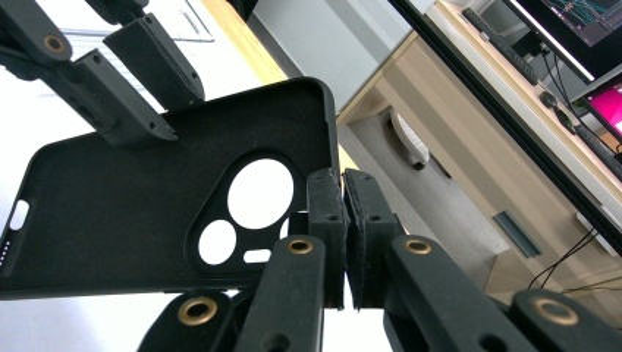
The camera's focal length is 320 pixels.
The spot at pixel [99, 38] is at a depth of 36 centimeters.
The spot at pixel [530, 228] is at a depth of 126 centimeters.
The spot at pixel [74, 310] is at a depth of 22 centimeters.
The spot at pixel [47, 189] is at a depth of 16 centimeters.
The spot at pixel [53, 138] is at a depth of 28 centimeters.
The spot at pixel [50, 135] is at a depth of 28 centimeters.
